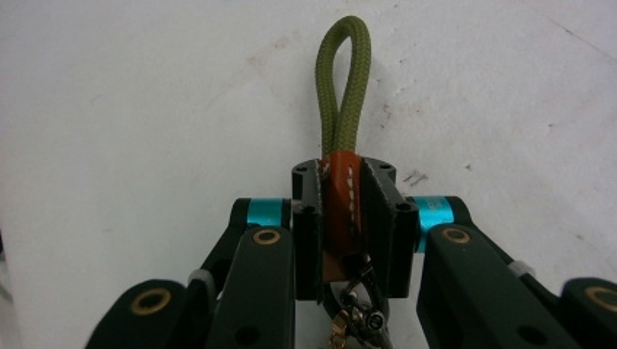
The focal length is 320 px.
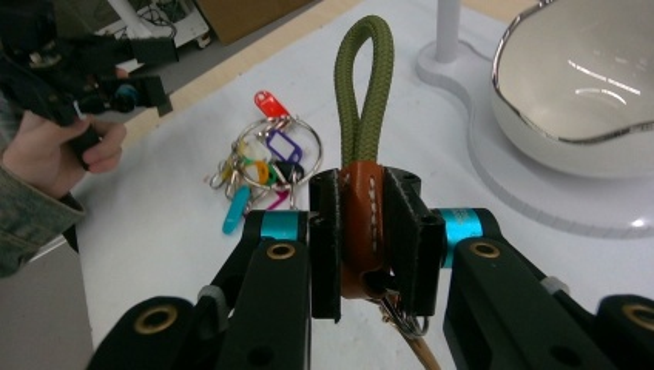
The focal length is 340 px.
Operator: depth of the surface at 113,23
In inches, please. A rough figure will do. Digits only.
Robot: 84
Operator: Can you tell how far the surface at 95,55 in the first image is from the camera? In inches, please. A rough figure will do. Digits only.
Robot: 7
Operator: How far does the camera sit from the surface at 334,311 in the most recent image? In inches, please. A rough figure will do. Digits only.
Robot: 3
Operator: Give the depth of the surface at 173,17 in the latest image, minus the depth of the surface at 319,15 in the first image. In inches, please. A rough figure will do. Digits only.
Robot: 65
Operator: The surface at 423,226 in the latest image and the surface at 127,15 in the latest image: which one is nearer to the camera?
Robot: surface at 423,226 in the latest image
